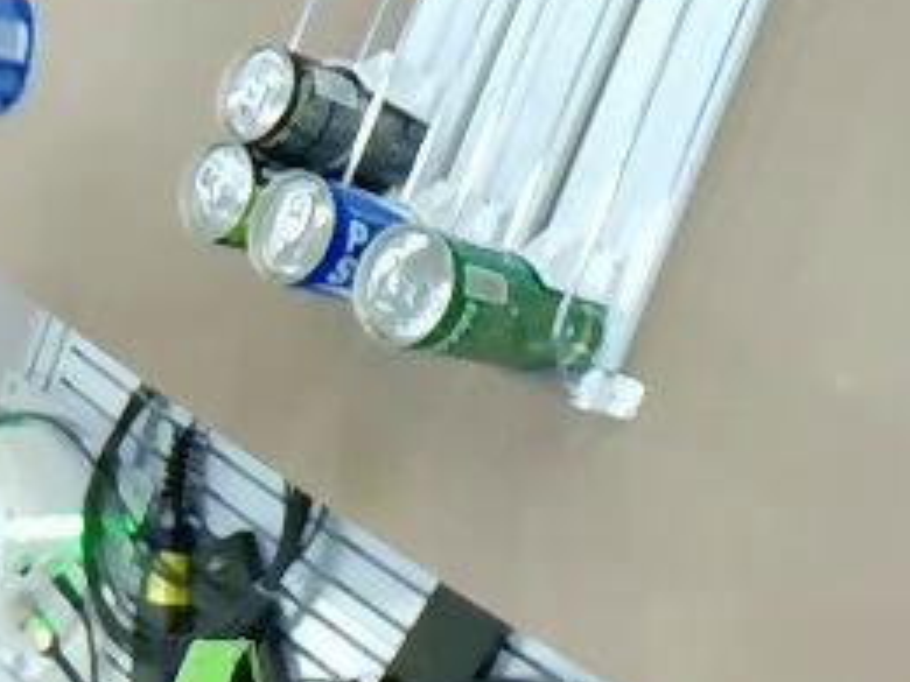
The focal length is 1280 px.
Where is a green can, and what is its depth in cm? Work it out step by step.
Location: (442, 295)
Edges: (463, 356), (496, 249)
Apparent span = √((496 − 463)² + (356 − 249)²) = 112 px
Physical span ≈ 4.8 cm
Distance = focal length × physical span / apparent span = 1280 × 4.8 / 112 = 54.9 cm
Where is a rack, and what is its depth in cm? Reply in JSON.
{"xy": [565, 36], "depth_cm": 67.1}
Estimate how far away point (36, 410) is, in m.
1.040
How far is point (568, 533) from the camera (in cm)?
62.5
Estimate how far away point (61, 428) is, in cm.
101.0
